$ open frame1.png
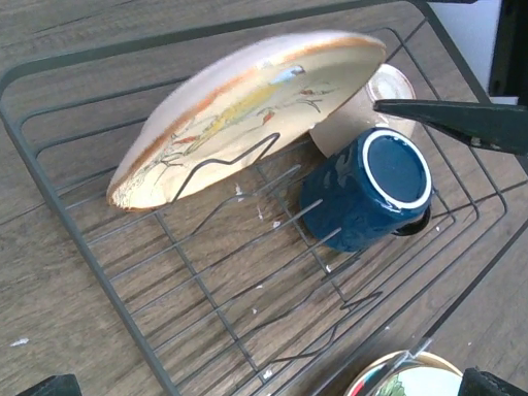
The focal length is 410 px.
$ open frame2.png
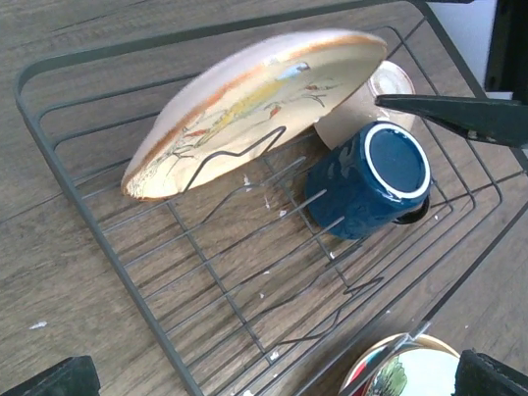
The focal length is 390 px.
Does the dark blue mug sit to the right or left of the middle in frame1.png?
Right.
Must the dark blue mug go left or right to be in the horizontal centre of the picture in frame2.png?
Left.
